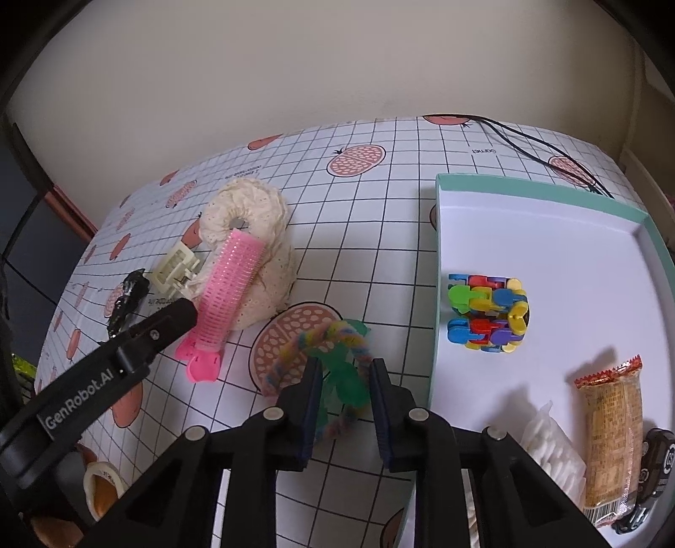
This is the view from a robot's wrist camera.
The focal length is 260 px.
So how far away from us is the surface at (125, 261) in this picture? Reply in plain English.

13 inches from the camera.

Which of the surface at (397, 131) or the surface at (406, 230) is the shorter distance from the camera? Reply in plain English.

That would be the surface at (406, 230).

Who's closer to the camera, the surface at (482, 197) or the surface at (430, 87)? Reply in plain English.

That's the surface at (482, 197).

